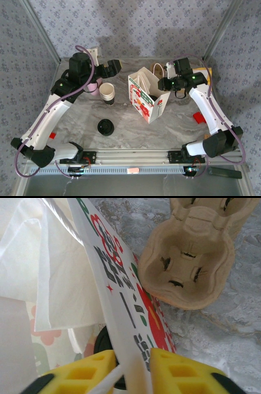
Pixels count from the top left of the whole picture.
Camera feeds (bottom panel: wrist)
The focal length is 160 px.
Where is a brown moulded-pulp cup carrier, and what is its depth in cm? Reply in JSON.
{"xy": [187, 267], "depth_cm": 23.0}
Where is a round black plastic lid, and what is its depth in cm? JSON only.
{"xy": [105, 342], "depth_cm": 21.4}
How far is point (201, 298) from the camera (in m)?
0.189
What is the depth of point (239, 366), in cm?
27.1
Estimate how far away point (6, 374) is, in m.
0.127
